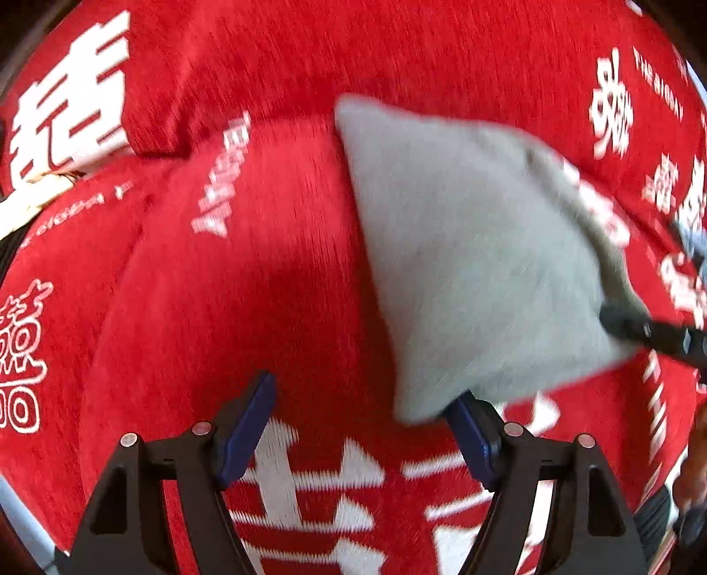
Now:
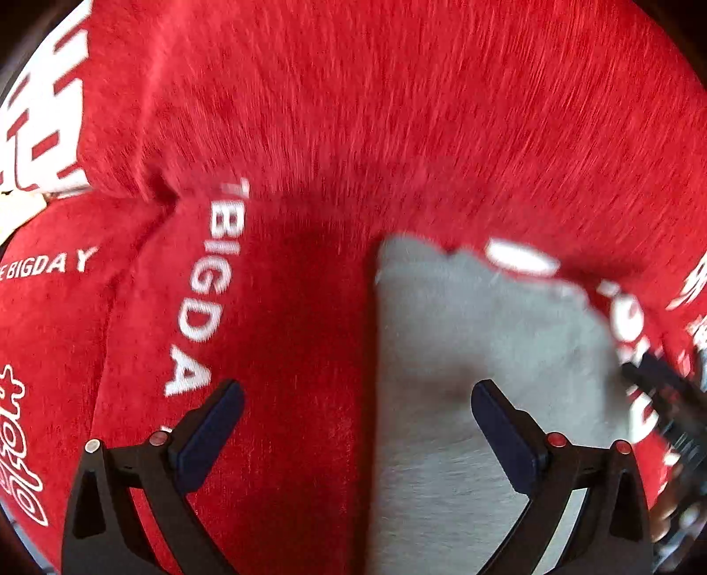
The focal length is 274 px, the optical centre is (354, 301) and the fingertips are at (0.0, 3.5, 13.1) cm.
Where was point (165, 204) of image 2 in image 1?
[183, 153]
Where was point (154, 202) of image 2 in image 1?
[175, 150]
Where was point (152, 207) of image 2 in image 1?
[172, 158]
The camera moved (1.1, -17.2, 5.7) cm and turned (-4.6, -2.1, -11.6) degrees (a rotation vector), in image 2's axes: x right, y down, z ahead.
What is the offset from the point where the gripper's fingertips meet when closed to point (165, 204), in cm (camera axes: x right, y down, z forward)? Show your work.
In image 1: (183, 153)
Lens distortion: too large to triangulate
Estimated depth ≈ 21.2 cm
Right of the camera ≈ -18.9 cm
Down from the camera ≈ -9.7 cm
From the fingertips = (right, down, depth) - fingertips = (-18.9, -9.7, 21.2) - (0.0, 3.5, 13.1) = (-18.9, -13.2, 8.1) cm
Would the fingertips close on that exact spot? no
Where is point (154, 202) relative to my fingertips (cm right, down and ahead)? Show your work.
In image 1: (175, 150)
Lens distortion: too large to triangulate
Estimated depth ≈ 20.2 cm
Right of the camera ≈ -19.7 cm
Down from the camera ≈ -9.7 cm
From the fingertips = (right, down, depth) - fingertips = (-19.7, -9.7, 20.2) - (0.0, 3.5, 13.1) = (-19.7, -13.2, 7.1) cm
Would the fingertips close on that exact spot? no
